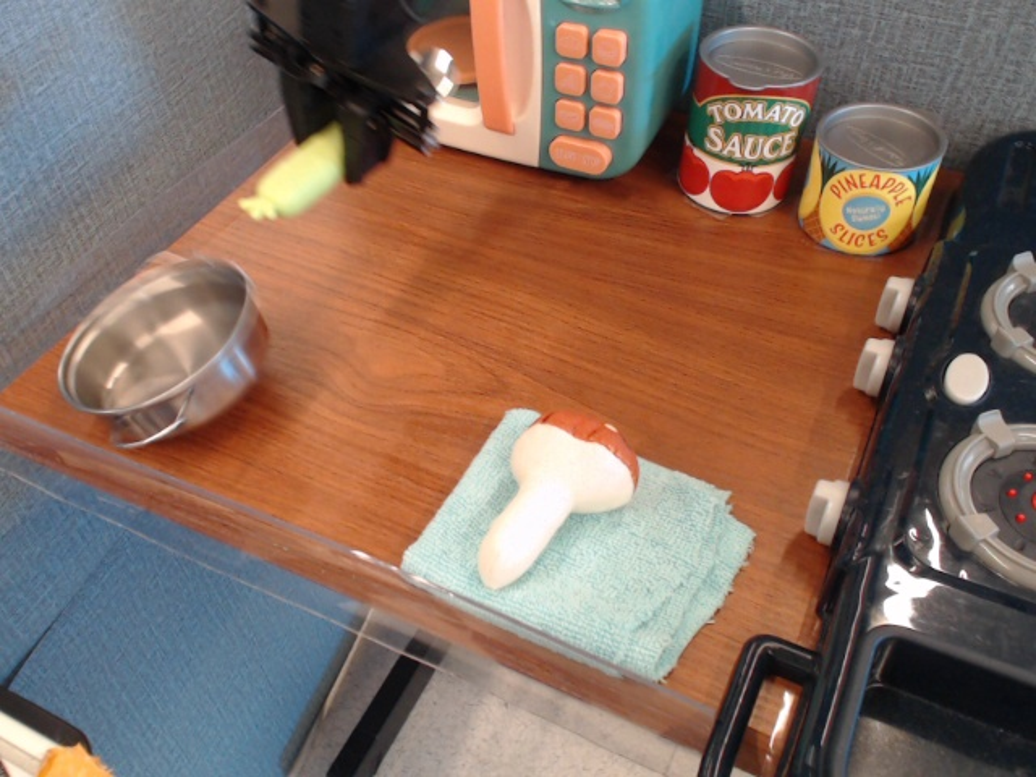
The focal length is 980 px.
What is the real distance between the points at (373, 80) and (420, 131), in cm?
2.9
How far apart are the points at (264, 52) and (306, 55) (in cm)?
2.8
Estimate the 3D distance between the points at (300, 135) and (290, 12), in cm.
5.7
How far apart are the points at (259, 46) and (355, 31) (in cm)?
7.2
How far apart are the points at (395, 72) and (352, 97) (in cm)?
2.8
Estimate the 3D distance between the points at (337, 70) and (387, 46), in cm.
2.6
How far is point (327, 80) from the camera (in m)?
0.45
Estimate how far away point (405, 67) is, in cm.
42.8
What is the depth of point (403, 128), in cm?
43.6
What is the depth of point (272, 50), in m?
0.45
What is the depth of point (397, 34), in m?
0.44
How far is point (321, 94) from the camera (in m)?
0.46
